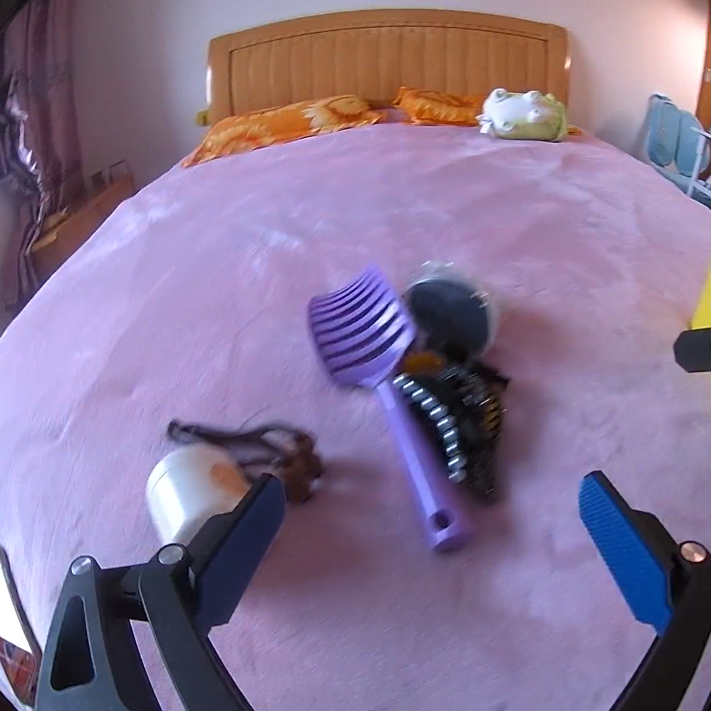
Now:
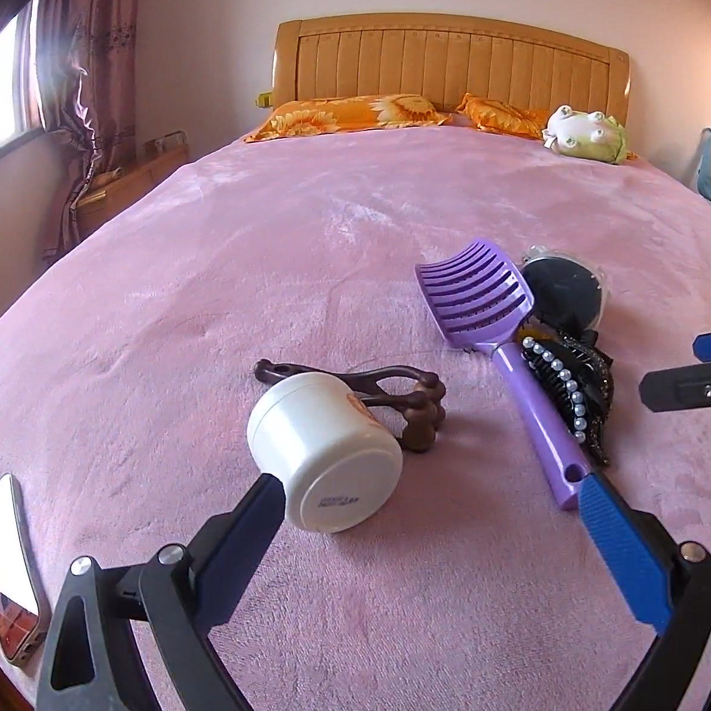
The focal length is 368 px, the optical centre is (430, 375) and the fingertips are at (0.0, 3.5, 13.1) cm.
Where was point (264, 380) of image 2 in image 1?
[176, 438]
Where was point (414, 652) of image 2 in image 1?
[294, 685]
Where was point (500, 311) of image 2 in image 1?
[380, 345]
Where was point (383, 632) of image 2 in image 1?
[268, 667]
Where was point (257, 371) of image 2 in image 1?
[169, 432]
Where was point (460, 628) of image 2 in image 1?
[331, 665]
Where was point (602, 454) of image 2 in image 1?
[486, 490]
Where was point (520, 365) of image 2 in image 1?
[400, 401]
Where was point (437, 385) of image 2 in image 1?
[305, 440]
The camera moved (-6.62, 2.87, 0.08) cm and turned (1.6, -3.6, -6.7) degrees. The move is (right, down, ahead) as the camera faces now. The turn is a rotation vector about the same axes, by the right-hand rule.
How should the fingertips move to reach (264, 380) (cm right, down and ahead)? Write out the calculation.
Match in image 1: (176, 438)
Lens distortion: too large to triangulate
Depth by eye ≈ 22.5 cm
Right of the camera ≈ -11.0 cm
Down from the camera ≈ 0.3 cm
From the fingertips = (right, down, depth) - fingertips = (-11.0, 0.3, 22.5) - (0.0, 3.5, 13.1) = (-11.0, -3.2, 9.4) cm
Between the fingers? no
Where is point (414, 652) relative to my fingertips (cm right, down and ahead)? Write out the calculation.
Match in image 1: (294, 685)
Lens distortion: too large to triangulate
Depth by eye ≈ 11.6 cm
Right of the camera ≈ -0.6 cm
Down from the camera ≈ 11.1 cm
From the fingertips = (right, down, depth) - fingertips = (-0.6, 11.1, 11.6) - (0.0, 3.5, 13.1) = (-0.6, 7.6, -1.5) cm
Between the fingers? no
